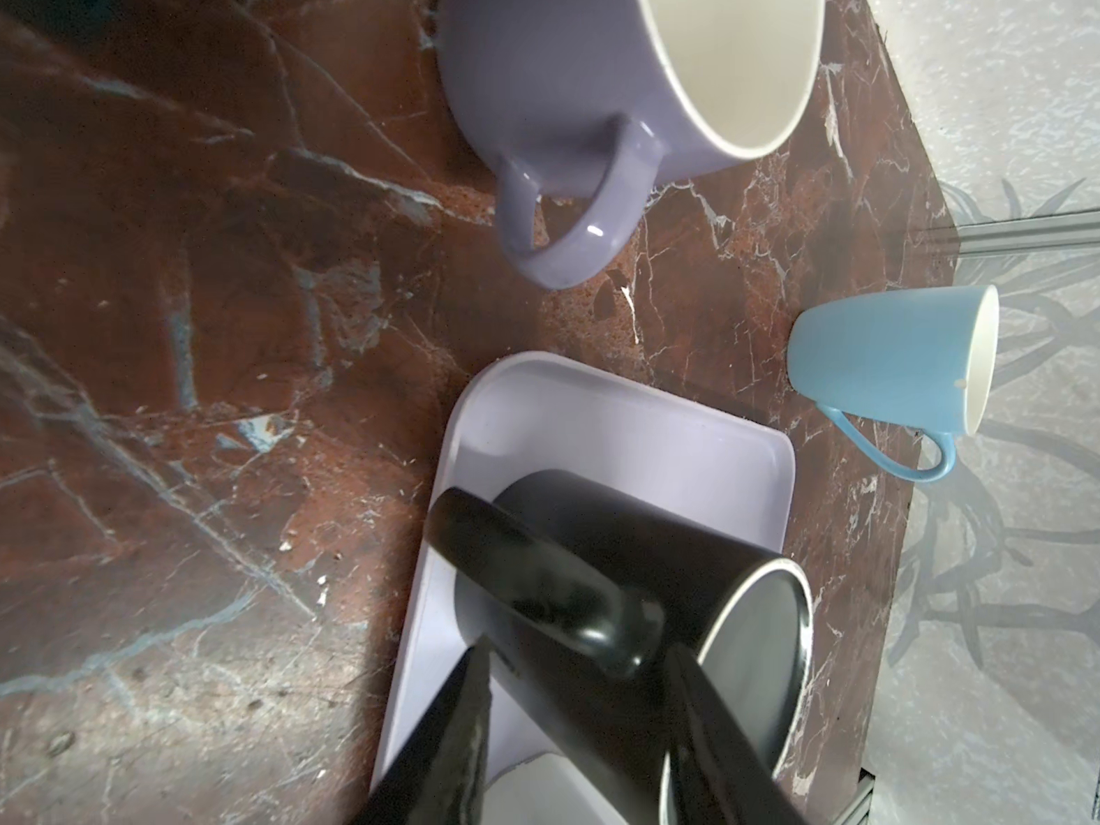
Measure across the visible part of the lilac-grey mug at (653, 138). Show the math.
Real span ≈ 9.6 cm
Opposite edges: (466, 138), (786, 138)
Span in pixels = 786 - 466 = 320 px
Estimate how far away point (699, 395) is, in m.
0.271
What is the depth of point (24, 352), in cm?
10.1
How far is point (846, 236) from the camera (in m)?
0.381
